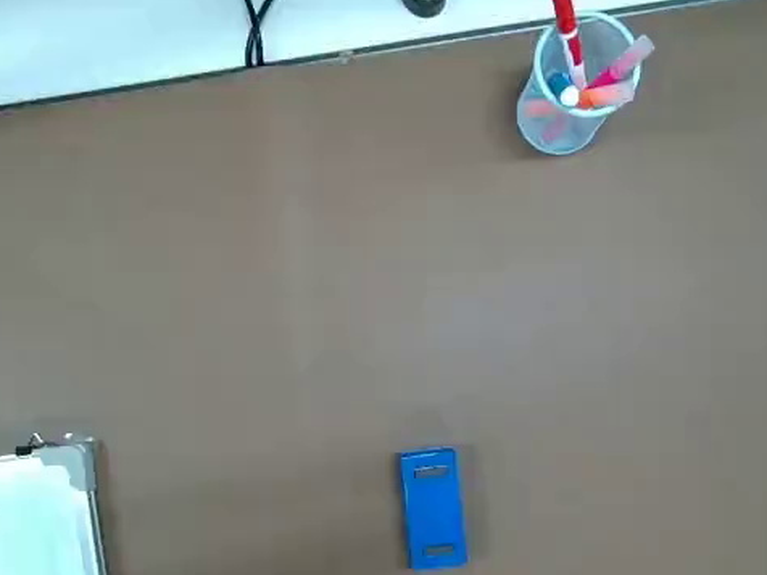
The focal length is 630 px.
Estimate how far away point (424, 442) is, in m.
0.604
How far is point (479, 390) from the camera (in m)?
0.606
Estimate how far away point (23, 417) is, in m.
0.597
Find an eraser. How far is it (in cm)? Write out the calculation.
Pixel: (432, 511)
Endpoints: (427, 448), (438, 568)
Apparent size = sqrt((438 - 427)**2 + (568 - 448)**2) = 121 px
True size ~ 11.2 cm
Distance from the camera = focal length * true size / apparent size = 630 * 11.2 / 121 = 58.3 cm
